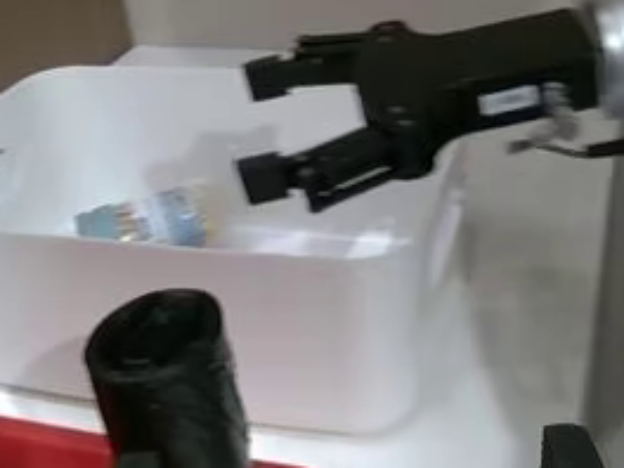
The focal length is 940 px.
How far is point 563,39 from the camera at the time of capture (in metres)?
0.367

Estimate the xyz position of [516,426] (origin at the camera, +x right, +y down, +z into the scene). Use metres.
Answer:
(0.102, 0.095, 0.472)

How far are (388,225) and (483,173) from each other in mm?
109

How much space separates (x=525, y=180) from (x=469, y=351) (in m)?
0.191

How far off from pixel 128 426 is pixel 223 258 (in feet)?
0.450

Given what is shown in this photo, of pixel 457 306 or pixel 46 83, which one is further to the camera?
pixel 46 83

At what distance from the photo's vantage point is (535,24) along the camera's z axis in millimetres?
379

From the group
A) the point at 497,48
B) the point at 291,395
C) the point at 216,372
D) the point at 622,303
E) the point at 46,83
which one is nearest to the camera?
the point at 216,372

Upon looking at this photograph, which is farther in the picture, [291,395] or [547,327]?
[547,327]

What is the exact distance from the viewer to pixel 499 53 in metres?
0.372

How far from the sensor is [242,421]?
31.2cm

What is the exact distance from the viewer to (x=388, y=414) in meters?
0.467

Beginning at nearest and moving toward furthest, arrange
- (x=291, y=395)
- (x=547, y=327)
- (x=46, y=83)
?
(x=291, y=395) → (x=547, y=327) → (x=46, y=83)

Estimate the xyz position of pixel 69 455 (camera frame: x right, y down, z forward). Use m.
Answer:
(-0.100, 0.090, 0.390)

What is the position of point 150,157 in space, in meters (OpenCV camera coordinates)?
(-0.110, -0.053, 0.633)

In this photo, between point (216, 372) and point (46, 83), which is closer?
point (216, 372)

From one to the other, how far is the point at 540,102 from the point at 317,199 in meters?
0.095

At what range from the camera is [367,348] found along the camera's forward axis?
17.09 inches

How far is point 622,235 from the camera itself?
894mm

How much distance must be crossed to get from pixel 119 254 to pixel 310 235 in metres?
0.218

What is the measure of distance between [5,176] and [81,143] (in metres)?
0.063

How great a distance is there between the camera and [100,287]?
0.446 metres

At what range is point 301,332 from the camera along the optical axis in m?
0.433
